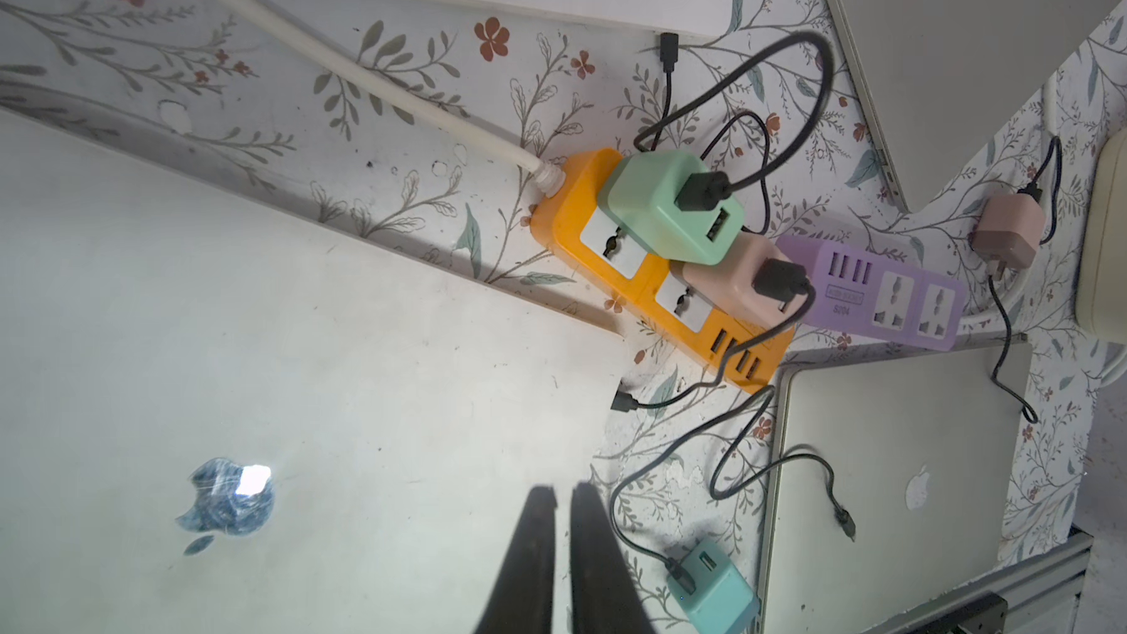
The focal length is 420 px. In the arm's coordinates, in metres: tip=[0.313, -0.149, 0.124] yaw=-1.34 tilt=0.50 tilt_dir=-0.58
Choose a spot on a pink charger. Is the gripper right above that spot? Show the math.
Pink charger: at (730, 281)
Going straight down, the gripper lands at: (489, 359)
Error right in the image ≈ 0.088 m
Error up in the image ≈ 0.036 m
Image right, in the arm's axes = (cos(yaw), sin(yaw)) = (cos(-1.34), sin(-1.34)) = (0.229, -0.973)
Image up, in the arm's axes = (-sin(yaw), cos(yaw)) = (0.973, 0.229)
Move = error right × image right + error up × image up = 0.088 × (0.229, -0.973) + 0.036 × (0.973, 0.229) = (0.055, -0.077) m
Target = tip + move = (0.313, -0.149) + (0.055, -0.077) = (0.368, -0.226) m
Distance to move = √(0.055² + (-0.077)²) = 0.095 m
Lined up (within 0.02 m)? 0.095 ≥ 0.02, so no
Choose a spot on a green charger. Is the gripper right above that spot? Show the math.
Green charger: at (665, 209)
Going straight down, the gripper lands at: (489, 359)
Error right in the image ≈ 0.054 m
Error up in the image ≈ 0.062 m
Image right, in the arm's axes = (cos(yaw), sin(yaw)) = (cos(-1.34), sin(-1.34)) = (0.229, -0.973)
Image up, in the arm's axes = (-sin(yaw), cos(yaw)) = (0.973, 0.229)
Move = error right × image right + error up × image up = 0.054 × (0.229, -0.973) + 0.062 × (0.973, 0.229) = (0.073, -0.038) m
Target = tip + move = (0.313, -0.149) + (0.073, -0.038) = (0.386, -0.187) m
Distance to move = √(0.073² + (-0.038)²) = 0.082 m
Lined up (within 0.02 m)? 0.082 ≥ 0.02, so no
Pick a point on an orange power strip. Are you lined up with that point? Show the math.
Orange power strip: at (710, 340)
Going straight down, the gripper lands at: (489, 359)
Error right in the image ≈ 0.114 m
Error up in the image ≈ -0.001 m
Image right, in the arm's axes = (cos(yaw), sin(yaw)) = (cos(-1.34), sin(-1.34)) = (0.229, -0.973)
Image up, in the arm's axes = (-sin(yaw), cos(yaw)) = (0.973, 0.229)
Move = error right × image right + error up × image up = 0.114 × (0.229, -0.973) + (-0.001) × (0.973, 0.229) = (0.025, -0.111) m
Target = tip + move = (0.313, -0.149) + (0.025, -0.111) = (0.338, -0.260) m
Distance to move = √(0.025² + (-0.111)²) = 0.114 m
Lined up (within 0.02 m)? 0.114 ≥ 0.02, so no
